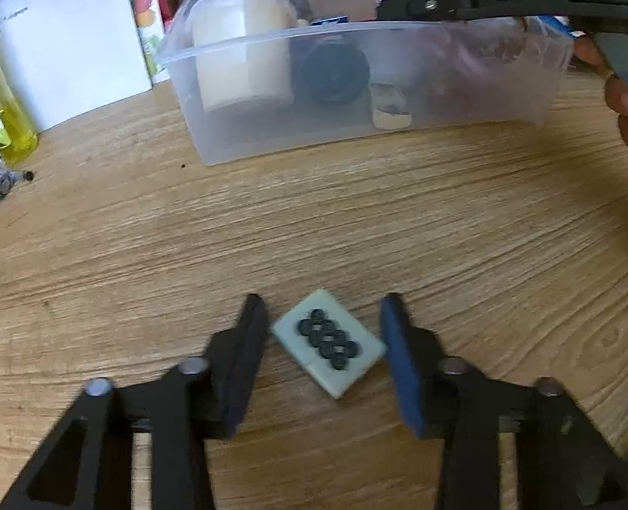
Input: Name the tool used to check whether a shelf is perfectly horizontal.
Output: A spirit level
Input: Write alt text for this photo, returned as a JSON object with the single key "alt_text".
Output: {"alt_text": "Two dark gripper fingers on either side of a small pale tile with black dots on a wood-grain table, with a clear plastic bin behind."}
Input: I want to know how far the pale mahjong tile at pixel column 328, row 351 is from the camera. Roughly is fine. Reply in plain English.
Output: Somewhere near 11 cm.
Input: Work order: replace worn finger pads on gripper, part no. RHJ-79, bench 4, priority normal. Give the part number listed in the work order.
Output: RHJ-79
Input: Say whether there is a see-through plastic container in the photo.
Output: Yes, there is.
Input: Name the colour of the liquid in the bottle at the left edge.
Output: Yellow-green
